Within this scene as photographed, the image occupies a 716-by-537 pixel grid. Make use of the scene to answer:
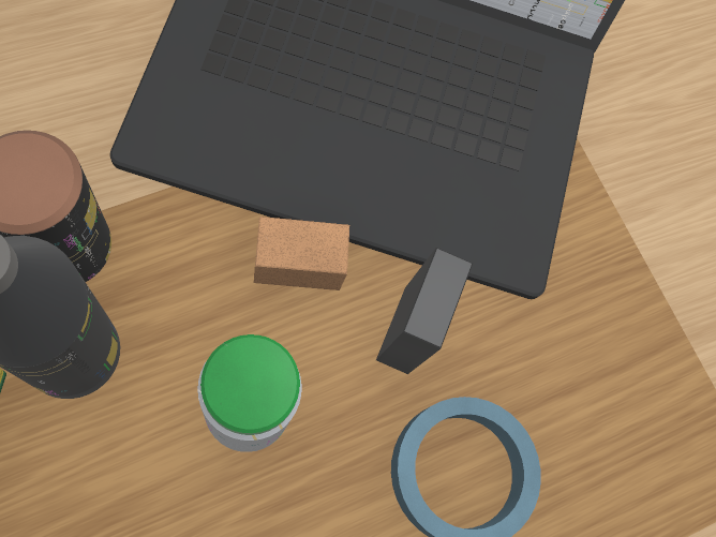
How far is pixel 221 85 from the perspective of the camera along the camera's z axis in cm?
59.7

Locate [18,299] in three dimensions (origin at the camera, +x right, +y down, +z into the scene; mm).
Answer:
(-161, 15, 359)

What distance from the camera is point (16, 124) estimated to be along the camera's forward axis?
22.64 inches

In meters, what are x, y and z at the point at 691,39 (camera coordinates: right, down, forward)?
(0.295, -0.203, 0.694)

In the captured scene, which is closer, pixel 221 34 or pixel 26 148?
pixel 26 148

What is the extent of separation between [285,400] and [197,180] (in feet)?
0.71

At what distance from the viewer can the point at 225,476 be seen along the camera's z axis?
0.52 metres

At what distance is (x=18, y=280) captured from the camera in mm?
355

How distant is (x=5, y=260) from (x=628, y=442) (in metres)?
0.45

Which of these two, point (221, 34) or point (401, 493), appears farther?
point (221, 34)

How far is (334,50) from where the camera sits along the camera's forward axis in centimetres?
62.1

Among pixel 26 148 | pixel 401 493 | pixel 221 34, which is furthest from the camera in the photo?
pixel 221 34

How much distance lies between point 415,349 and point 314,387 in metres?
0.09

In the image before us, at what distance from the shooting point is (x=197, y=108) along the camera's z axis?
0.59 meters

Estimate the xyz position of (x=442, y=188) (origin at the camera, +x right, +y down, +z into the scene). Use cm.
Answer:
(6.5, -6.2, 60.0)

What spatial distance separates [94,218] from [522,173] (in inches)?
12.89

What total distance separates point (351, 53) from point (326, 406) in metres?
0.28

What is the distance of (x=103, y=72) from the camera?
0.60 m

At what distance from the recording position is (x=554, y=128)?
631mm

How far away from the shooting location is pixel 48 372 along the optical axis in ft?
1.41

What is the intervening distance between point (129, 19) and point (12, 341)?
0.34 metres

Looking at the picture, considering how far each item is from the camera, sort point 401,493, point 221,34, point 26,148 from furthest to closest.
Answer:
point 221,34
point 401,493
point 26,148
